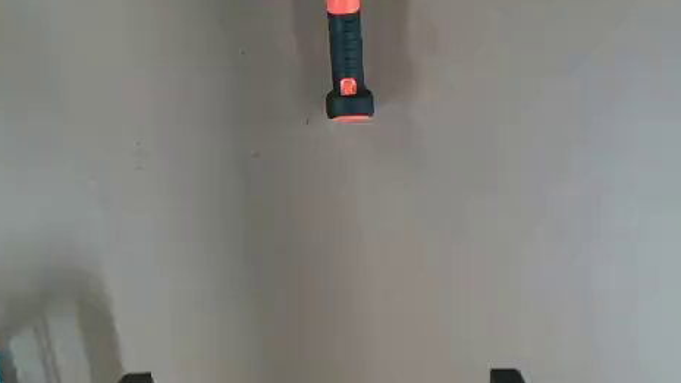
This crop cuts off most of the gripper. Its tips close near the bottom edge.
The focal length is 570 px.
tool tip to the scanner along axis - 403 mm
